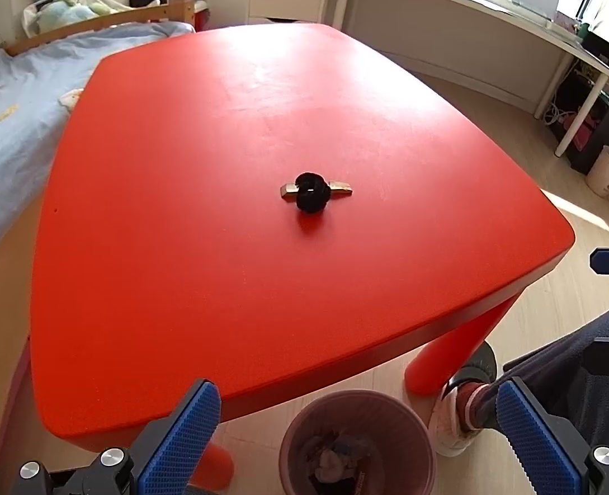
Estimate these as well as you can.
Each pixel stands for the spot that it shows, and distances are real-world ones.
what is distance between the spot at pixel x=147, y=75 and the spot at pixel x=281, y=176
The direct distance between the spot at pixel x=147, y=75 and the spot at pixel x=281, y=176 works out to 36.0 centimetres.
From where the camera is, is the spot at pixel x=283, y=455 the more distant one compared to the spot at pixel x=145, y=250? True or false?
True
The spot at pixel x=254, y=3 to the spot at pixel x=283, y=455, how far?
The estimated distance from the spot at pixel x=283, y=455 to the spot at pixel x=254, y=3 is 162.2 centimetres.
